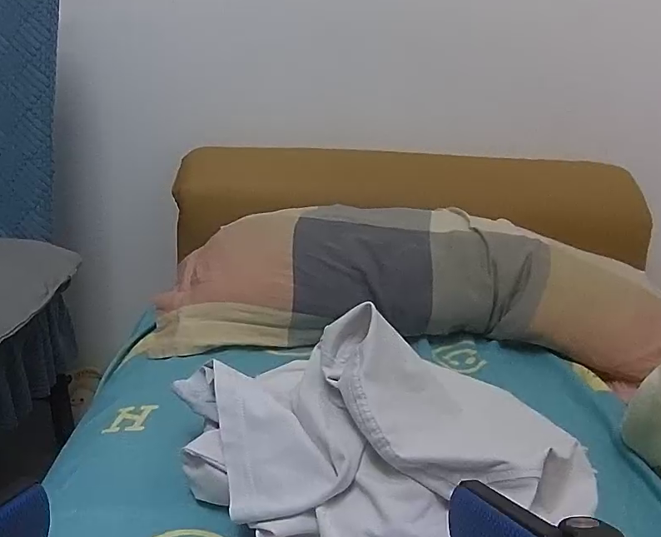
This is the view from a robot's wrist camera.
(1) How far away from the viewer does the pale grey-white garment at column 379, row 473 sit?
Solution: Roughly 37.9 cm.
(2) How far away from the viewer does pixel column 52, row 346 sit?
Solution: Roughly 95.6 cm.
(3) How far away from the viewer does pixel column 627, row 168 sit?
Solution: Roughly 109.6 cm.
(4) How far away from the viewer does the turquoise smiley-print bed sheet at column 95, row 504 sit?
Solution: Roughly 41.1 cm.
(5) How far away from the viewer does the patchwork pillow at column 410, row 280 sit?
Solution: Roughly 70.9 cm.
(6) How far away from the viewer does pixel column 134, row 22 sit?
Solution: Roughly 106.5 cm.
